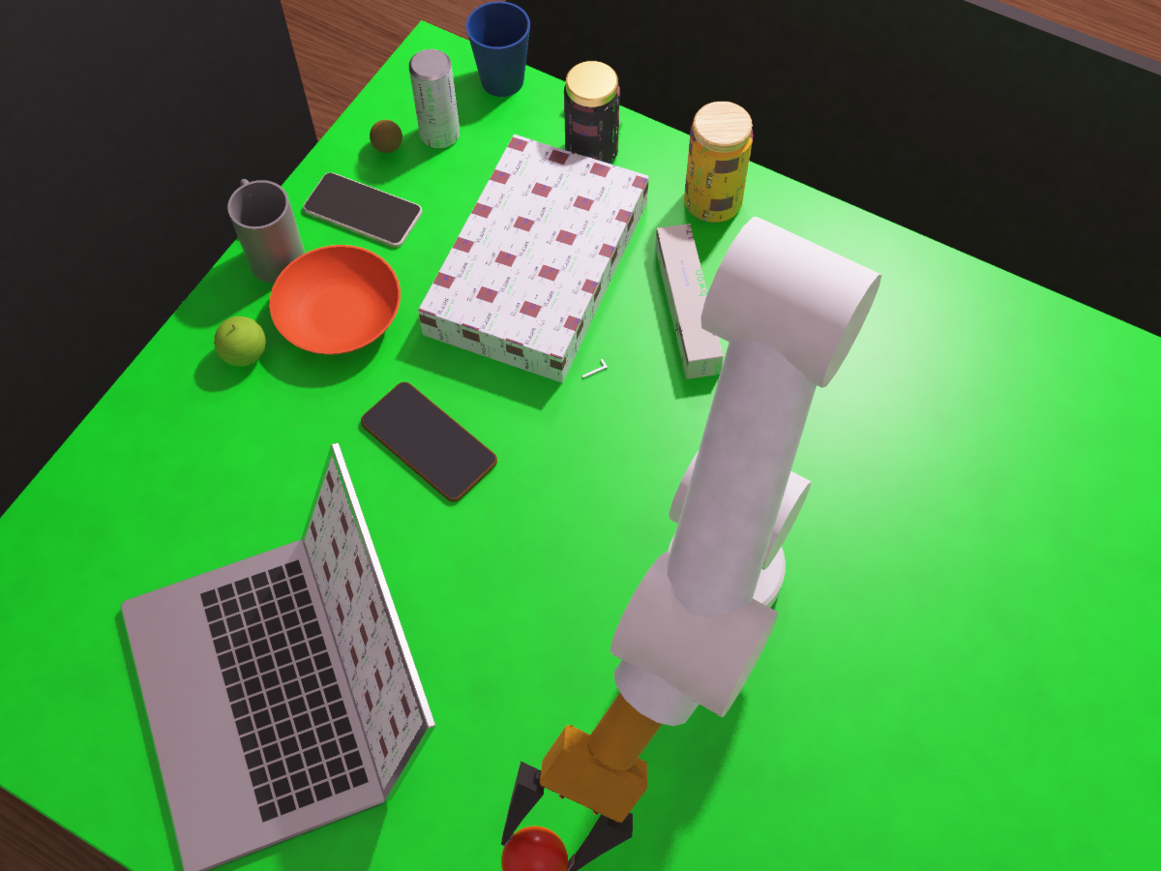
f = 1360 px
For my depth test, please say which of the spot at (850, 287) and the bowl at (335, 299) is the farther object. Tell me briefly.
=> the bowl at (335, 299)
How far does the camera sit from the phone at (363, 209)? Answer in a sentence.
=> It's about 5.7 feet away.
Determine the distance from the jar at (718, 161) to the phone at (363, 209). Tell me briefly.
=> 1.5 feet
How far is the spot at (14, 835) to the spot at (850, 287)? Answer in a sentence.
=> That's roughly 5.3 feet.
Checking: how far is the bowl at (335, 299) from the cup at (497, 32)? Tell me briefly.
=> About 1.4 feet apart.
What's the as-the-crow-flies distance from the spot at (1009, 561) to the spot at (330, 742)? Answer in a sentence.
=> I'd say 2.5 feet.
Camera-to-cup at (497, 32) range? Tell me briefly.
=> Looks like 6.0 feet.
